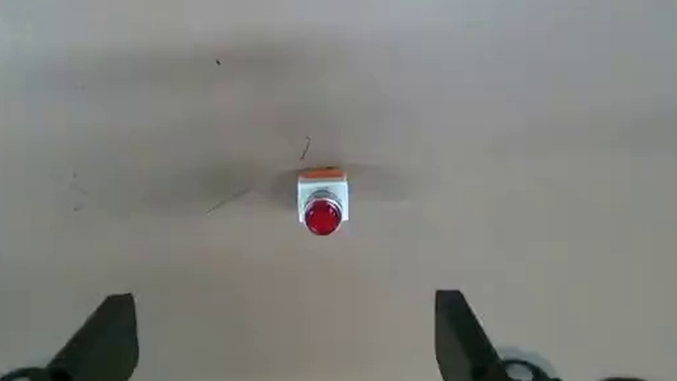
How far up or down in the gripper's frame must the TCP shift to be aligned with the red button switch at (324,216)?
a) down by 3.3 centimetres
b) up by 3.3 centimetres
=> a
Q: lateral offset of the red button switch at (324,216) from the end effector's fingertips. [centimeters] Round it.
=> right by 1 centimetre
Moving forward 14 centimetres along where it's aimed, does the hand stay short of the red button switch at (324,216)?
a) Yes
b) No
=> a
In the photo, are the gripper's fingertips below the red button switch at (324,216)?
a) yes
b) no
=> a
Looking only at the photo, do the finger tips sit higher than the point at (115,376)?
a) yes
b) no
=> a
